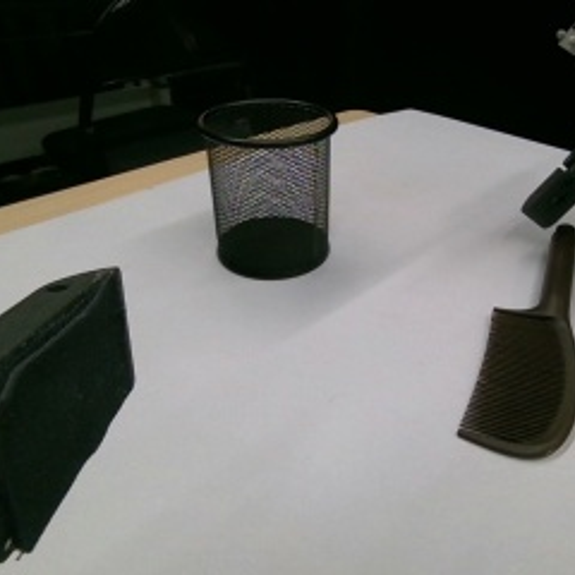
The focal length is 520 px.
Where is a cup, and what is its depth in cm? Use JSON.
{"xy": [264, 212], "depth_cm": 33.0}
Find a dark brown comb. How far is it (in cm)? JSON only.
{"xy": [518, 418], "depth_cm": 25.7}
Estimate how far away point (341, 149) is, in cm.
56.9
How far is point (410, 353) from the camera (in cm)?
30.1
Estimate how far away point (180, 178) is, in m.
0.493
